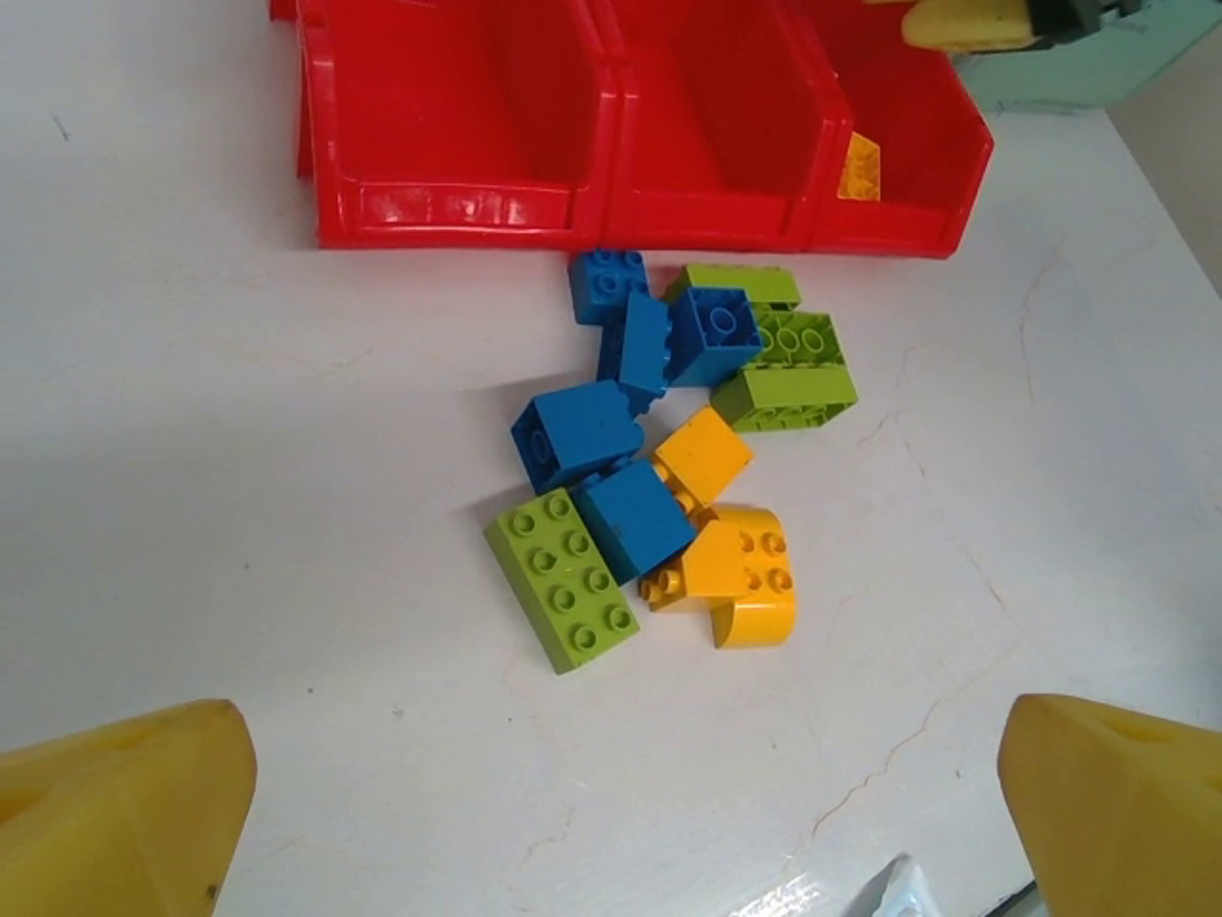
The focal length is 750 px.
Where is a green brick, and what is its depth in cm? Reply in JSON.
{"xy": [566, 591], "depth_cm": 27.8}
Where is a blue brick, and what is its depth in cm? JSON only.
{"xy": [569, 430], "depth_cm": 29.3}
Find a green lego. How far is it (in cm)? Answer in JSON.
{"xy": [766, 285], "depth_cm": 36.9}
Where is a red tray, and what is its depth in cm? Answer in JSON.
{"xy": [569, 125], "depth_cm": 33.6}
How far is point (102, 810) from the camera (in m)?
0.069
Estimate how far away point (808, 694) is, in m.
0.328
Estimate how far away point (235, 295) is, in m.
0.292
